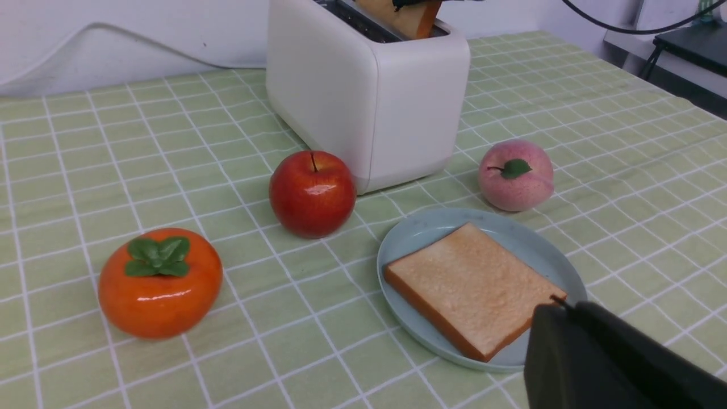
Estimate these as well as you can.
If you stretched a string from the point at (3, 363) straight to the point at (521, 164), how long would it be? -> around 456 millimetres
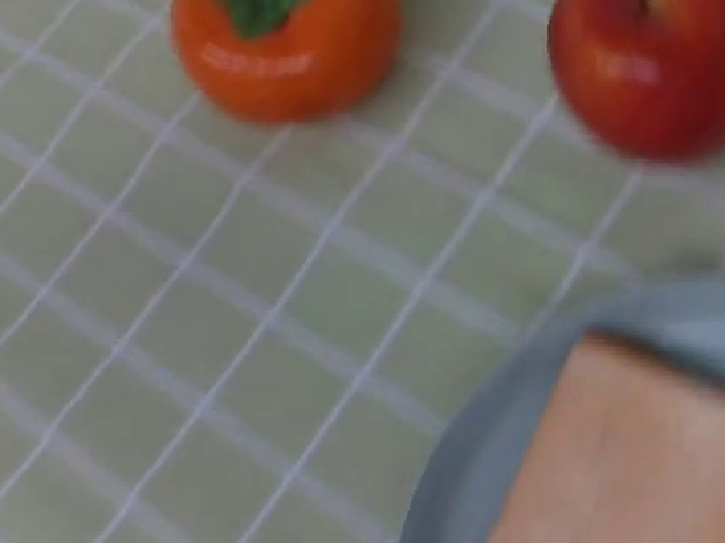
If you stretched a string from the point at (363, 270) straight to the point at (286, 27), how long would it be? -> around 99 millimetres
